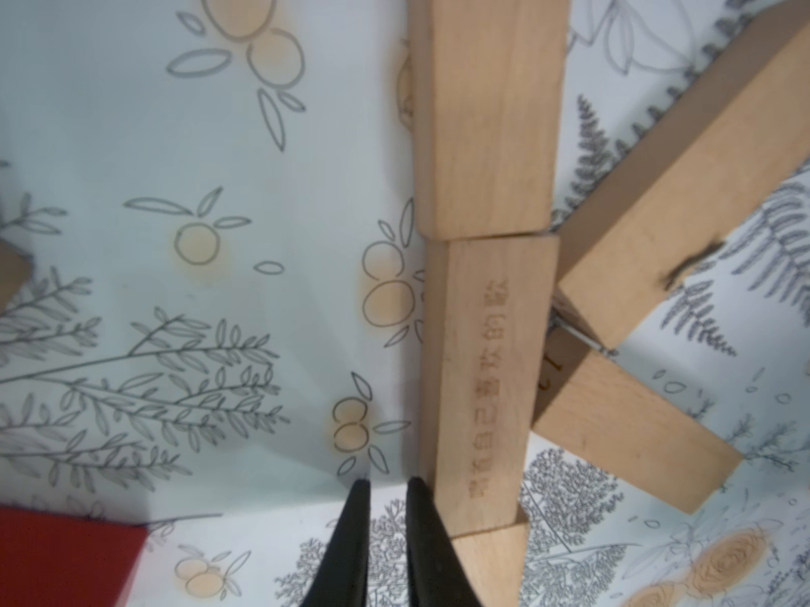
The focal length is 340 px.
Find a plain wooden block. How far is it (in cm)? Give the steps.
Position in the image: (781, 89)
Edges: (664, 115), (757, 205)
Size in the image = sqrt((757 - 664)^2 + (205 - 115)^2) = 129 px
Real size: about 2.8 cm
Distance from the camera = focal length * real size / size in the image = 340 * 2.8 / 129 = 7.4 cm
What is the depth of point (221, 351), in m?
0.078
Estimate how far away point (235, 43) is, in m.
0.061
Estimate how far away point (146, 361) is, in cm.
7.6
